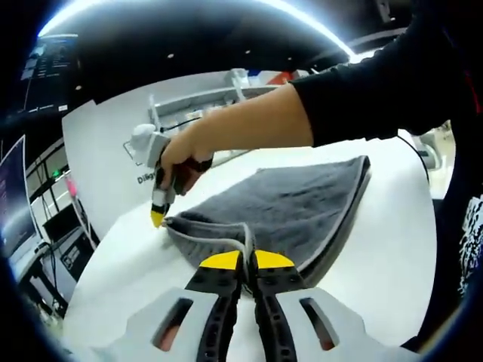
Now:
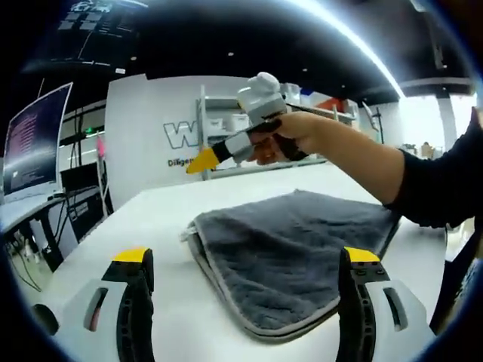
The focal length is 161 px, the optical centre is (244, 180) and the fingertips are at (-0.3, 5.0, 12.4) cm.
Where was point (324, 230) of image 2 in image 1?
[287, 203]
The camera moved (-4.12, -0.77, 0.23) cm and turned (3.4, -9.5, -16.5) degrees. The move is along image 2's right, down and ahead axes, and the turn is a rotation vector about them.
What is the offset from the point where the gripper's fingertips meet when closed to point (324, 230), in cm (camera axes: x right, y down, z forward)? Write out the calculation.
Same point in image 1: (287, 203)
Lens distortion: too large to triangulate
Depth by eye ≈ 23.7 cm
Right of the camera ≈ 13.5 cm
Down from the camera ≈ 8.5 cm
From the fingertips = (right, down, depth) - fingertips = (13.5, 8.5, 23.7) - (-0.3, 5.0, 12.4) = (13.8, 3.5, 11.3) cm
Would closing now pinch that exact spot? no
